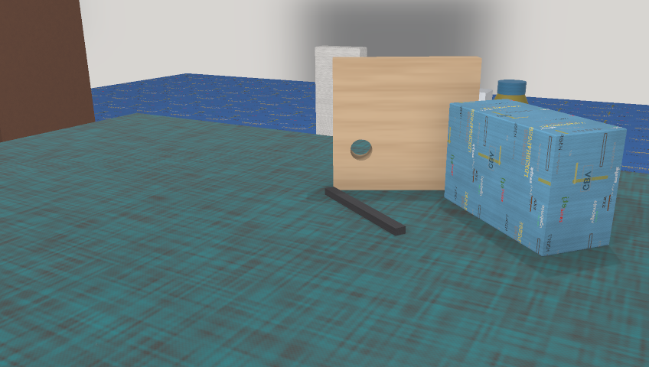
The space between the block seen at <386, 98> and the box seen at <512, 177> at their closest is 0.012 m.
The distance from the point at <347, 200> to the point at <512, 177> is 0.150 m.
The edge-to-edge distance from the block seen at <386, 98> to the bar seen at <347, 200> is 0.008 m.
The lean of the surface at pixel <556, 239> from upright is 0 deg.
